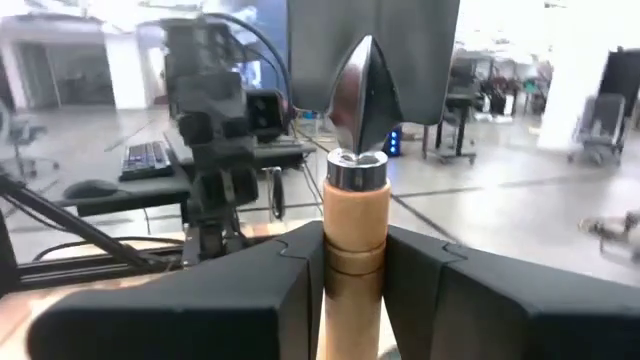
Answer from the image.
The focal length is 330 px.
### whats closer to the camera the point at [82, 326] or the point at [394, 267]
The point at [82, 326]

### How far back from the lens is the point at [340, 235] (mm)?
Approx. 87 millimetres

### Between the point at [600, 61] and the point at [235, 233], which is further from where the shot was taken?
The point at [600, 61]

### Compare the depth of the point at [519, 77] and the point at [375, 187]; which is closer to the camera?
The point at [375, 187]

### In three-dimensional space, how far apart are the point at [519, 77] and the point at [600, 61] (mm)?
Approx. 935 millimetres

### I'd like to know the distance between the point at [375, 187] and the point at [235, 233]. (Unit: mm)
Approx. 660 millimetres

